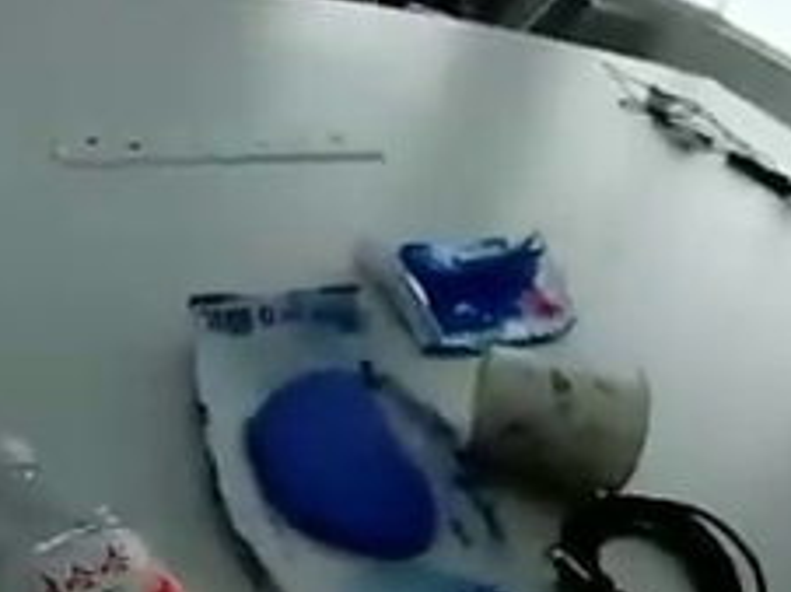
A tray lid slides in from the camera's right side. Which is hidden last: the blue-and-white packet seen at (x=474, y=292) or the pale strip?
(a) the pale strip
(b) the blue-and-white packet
(a)
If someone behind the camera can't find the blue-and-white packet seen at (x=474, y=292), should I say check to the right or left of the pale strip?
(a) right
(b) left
(a)
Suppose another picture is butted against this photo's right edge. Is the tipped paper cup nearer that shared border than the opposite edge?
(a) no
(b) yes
(b)
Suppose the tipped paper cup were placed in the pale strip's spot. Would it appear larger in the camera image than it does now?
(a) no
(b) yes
(a)
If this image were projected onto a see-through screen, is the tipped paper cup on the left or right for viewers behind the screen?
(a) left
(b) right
(a)
